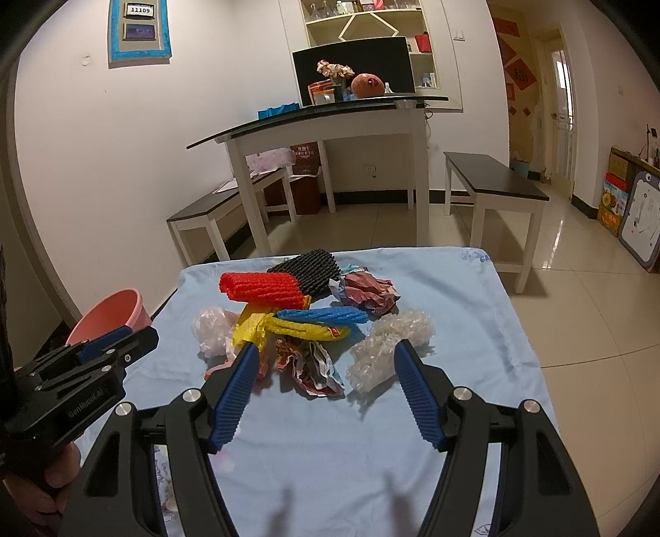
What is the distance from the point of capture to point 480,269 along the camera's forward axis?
1.034 ft

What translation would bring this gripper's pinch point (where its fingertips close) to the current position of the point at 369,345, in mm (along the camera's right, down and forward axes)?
(36, 22, 92)

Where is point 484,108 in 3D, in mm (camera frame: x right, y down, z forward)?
(1102, -1222, 1237)

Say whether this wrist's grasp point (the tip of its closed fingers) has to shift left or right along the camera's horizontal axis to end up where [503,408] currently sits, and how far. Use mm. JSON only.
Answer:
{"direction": "right", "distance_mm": 61}

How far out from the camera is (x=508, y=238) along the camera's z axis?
127.8cm

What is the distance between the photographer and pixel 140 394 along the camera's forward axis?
235 mm

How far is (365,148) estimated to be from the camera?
169.5cm

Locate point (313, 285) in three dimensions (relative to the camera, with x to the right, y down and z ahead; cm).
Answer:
(-2.0, 0.6, 33.7)

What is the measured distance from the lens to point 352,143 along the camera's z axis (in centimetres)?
169.2

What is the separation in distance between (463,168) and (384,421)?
1.16 metres

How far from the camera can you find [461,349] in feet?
0.75

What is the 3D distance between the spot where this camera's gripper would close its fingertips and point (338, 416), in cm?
11.0

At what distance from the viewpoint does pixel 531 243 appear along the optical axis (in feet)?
2.47

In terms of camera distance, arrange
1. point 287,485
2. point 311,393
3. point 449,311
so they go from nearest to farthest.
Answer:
point 287,485
point 311,393
point 449,311

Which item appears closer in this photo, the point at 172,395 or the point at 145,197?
the point at 172,395

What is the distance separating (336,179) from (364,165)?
0.828 feet

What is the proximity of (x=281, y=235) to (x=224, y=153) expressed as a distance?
712 millimetres

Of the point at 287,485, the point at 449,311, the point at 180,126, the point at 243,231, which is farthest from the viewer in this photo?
the point at 243,231

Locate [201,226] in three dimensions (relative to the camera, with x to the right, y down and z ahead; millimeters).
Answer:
(-589, -250, 1045)

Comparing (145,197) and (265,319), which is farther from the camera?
(145,197)

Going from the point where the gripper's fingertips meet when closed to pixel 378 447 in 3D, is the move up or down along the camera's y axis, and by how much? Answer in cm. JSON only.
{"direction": "down", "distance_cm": 9.8}

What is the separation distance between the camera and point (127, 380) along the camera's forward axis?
24.9 cm

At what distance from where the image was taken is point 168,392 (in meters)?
0.24

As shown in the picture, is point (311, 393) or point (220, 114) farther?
point (220, 114)

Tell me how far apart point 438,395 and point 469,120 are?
1976mm

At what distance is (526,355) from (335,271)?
0.27 meters

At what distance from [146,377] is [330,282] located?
28.4cm
